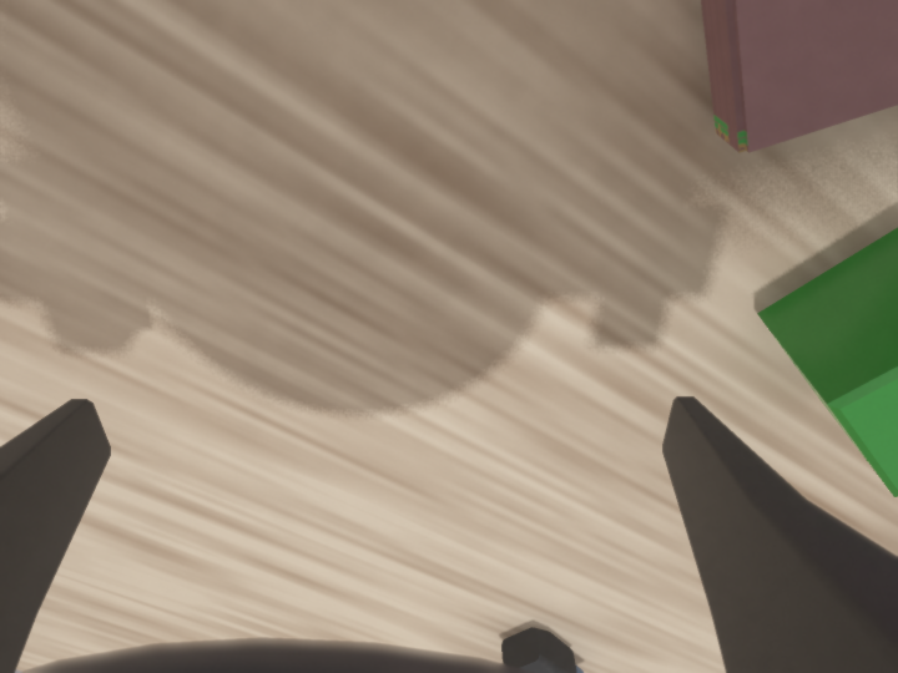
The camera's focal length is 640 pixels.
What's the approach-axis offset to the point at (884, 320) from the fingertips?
about 1.2 cm
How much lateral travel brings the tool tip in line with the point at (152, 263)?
4.5 cm left
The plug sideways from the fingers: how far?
3.5 cm right
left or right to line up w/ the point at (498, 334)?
right
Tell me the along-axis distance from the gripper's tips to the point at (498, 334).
about 3.0 cm
